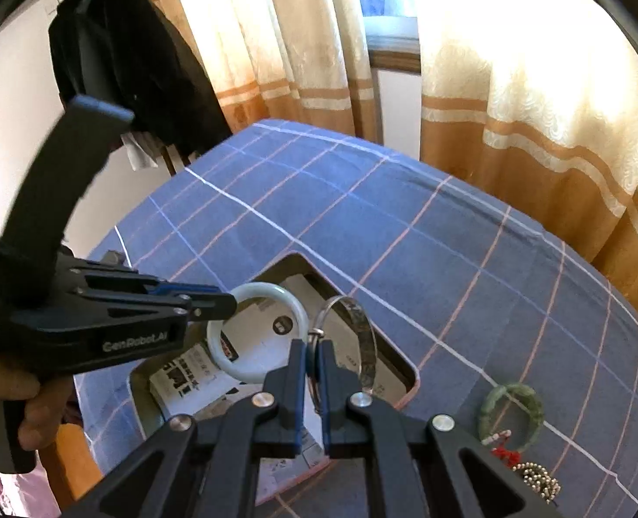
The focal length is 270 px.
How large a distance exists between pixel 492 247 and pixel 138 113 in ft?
3.45

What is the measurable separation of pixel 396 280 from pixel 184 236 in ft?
0.93

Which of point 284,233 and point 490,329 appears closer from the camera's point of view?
point 490,329

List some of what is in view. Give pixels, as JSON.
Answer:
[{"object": "green bangle", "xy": [511, 413]}, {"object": "silver bracelet", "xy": [361, 336]}]

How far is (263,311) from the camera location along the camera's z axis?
24.4 centimetres

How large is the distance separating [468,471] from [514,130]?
61.7cm

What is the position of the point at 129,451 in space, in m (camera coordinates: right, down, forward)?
(-0.195, 0.194, 0.167)

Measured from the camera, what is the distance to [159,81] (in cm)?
64.3

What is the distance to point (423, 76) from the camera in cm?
47.1

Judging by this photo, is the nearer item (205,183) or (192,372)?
(192,372)

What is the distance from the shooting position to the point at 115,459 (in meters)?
0.16

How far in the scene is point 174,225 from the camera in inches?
14.32

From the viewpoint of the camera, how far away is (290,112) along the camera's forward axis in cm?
88.0

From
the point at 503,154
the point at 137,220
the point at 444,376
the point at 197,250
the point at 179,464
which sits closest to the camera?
the point at 179,464

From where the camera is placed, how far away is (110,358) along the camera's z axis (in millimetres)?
71

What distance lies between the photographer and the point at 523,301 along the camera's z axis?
0.20 metres

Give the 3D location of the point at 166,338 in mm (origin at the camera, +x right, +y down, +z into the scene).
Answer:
(-67, 34, 100)
